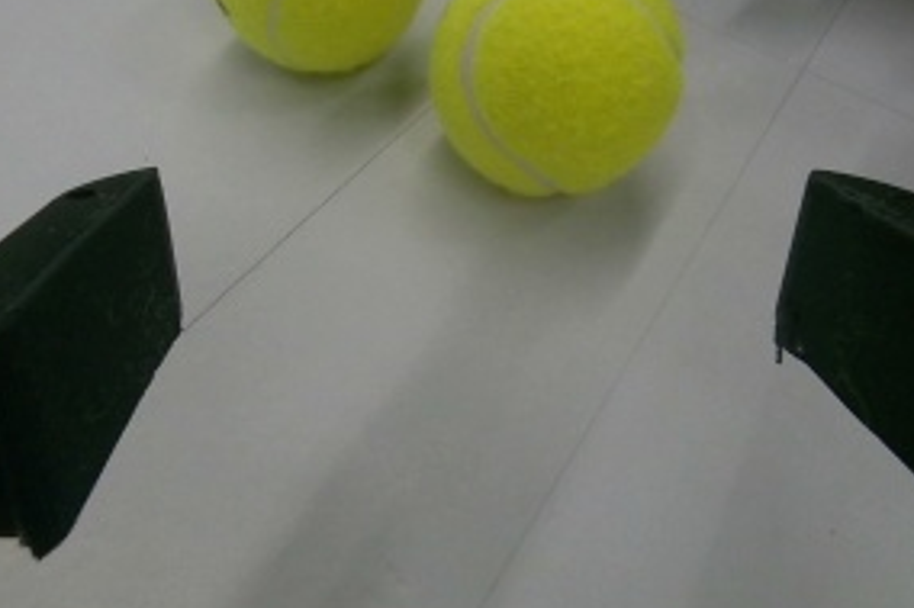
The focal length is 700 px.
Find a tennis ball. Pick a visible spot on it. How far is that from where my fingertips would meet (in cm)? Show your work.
Where the fingertips would meet: at (464, 233), depth ≈ 10.8 cm
Tennis ball: at (561, 43), depth ≈ 15.7 cm
Forward = object depth − fingertip depth = 15.7 − 10.8 = 4.9 cm
Right of the fingertips ≈ 2.4 cm
Down from the fingertips ≈ -4.5 cm
Straight-line distance = √(forward² + right² + down²) = √(4.9² + 2.4² + (-4.5)²) = 7.1 cm
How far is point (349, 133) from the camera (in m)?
0.212
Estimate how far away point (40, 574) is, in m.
0.133
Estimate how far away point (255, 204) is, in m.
0.192
